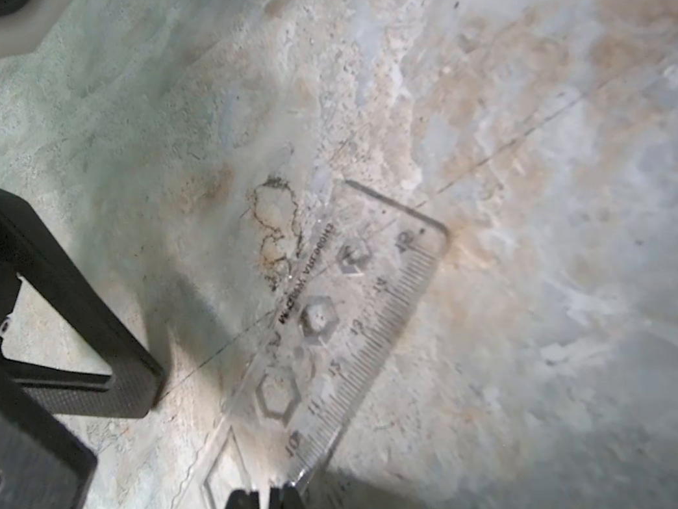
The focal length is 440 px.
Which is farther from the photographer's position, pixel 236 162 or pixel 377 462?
pixel 236 162

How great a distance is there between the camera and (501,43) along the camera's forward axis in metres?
0.097

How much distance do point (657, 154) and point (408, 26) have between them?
0.182ft

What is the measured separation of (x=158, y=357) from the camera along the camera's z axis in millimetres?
128

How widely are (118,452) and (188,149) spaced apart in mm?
95

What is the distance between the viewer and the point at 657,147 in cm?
8.2

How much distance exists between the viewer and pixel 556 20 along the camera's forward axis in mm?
93

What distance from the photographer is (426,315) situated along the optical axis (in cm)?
9.3

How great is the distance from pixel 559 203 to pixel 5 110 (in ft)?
1.087

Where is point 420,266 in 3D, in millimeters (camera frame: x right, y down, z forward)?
(16, 2, 96)

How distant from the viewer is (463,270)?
9.1 centimetres

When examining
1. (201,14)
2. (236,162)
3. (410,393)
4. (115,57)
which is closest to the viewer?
(410,393)

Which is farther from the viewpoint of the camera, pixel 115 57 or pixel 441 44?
pixel 115 57

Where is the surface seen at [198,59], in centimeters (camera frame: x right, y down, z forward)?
(-5.0, -6.4, 14.8)

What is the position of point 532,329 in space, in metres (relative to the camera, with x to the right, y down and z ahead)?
(0.032, 0.012, 0.084)

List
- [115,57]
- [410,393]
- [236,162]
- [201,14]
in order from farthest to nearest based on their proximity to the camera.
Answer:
[115,57] → [201,14] → [236,162] → [410,393]

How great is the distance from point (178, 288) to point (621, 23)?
0.116 metres

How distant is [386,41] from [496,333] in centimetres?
6.8

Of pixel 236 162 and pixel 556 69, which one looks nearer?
pixel 556 69

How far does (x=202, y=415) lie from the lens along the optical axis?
11.5cm

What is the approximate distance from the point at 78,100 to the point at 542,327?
21.5 centimetres

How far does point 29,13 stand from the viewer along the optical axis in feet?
0.283

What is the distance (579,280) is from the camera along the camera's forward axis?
0.082 m
